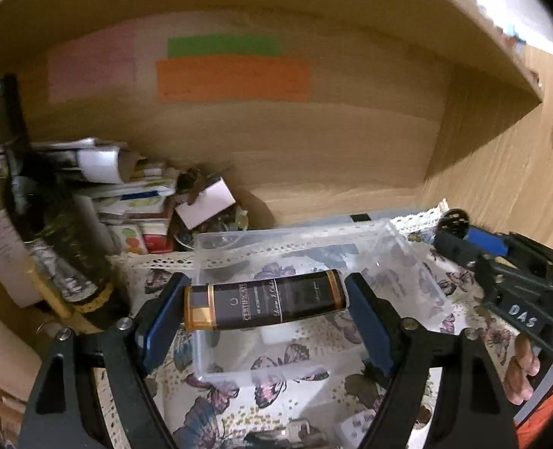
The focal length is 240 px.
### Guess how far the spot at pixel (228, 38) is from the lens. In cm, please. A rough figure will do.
roughly 22 cm

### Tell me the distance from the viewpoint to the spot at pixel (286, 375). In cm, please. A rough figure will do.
roughly 18 cm

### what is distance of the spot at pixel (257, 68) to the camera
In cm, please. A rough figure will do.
roughly 25 cm

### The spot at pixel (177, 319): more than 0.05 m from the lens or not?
yes

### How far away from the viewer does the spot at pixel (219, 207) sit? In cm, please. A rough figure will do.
roughly 29 cm

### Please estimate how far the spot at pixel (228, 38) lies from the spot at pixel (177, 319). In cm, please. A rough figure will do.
roughly 30 cm

